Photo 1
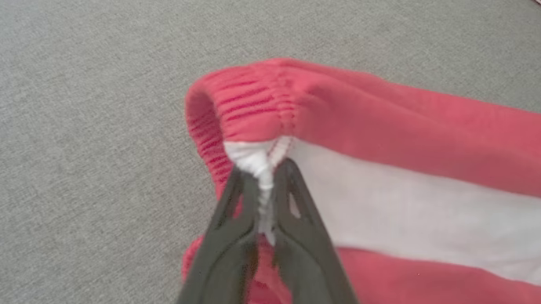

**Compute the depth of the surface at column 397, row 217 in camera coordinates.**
12.6 centimetres

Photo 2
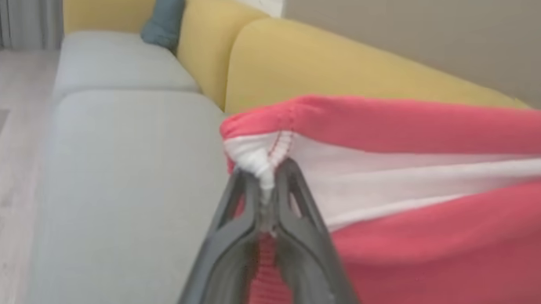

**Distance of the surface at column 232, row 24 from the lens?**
154.6 centimetres

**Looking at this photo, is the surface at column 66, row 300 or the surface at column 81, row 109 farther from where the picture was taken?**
the surface at column 81, row 109

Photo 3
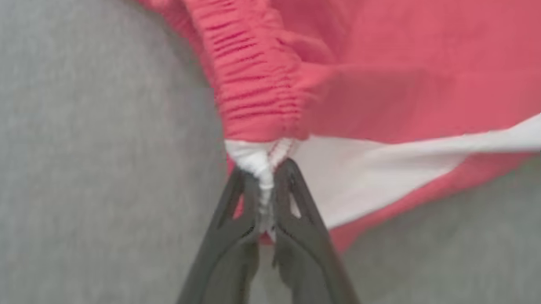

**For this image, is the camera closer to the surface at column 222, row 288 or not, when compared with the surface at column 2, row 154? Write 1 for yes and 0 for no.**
1

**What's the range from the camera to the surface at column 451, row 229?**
15.5 centimetres

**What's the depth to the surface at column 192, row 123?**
15.6 centimetres

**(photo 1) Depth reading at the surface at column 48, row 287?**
16.2 centimetres

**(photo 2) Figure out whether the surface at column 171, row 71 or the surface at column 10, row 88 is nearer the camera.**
the surface at column 171, row 71

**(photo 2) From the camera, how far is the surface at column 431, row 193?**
12.2 centimetres

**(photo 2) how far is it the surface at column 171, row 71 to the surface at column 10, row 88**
118.7 centimetres

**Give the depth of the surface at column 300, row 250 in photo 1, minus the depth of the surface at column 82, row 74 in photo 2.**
-143.2 centimetres

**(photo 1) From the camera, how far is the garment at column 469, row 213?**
13.3 centimetres

